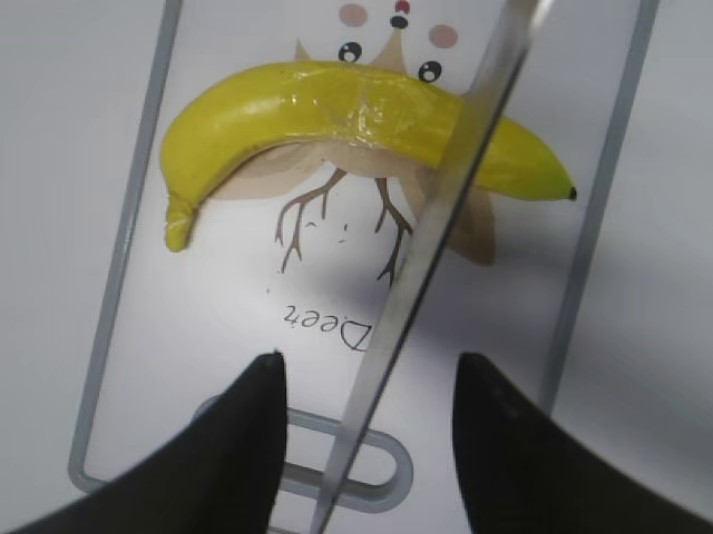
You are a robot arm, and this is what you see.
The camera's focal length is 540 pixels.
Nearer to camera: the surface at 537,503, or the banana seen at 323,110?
The surface at 537,503.

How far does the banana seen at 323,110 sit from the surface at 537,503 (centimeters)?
17.4 cm.

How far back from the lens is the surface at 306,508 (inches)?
10.7 in.

